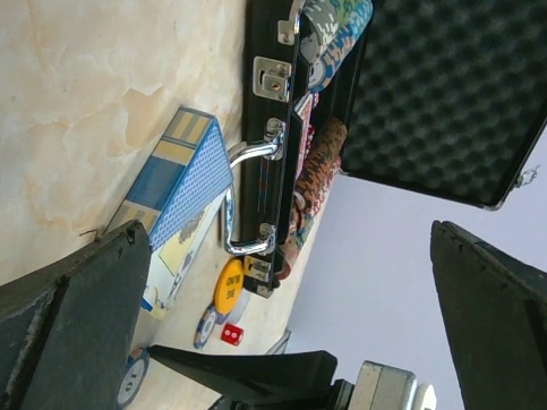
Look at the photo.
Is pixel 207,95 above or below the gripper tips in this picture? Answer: above
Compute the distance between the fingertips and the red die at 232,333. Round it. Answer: ~37 cm
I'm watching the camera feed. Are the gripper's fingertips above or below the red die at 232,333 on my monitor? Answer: above
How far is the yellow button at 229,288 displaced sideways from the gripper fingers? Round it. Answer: left 5 cm
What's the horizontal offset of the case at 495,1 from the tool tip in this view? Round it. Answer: right 19 cm
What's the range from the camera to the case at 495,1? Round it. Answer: ~45 cm
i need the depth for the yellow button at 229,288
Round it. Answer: ~43 cm
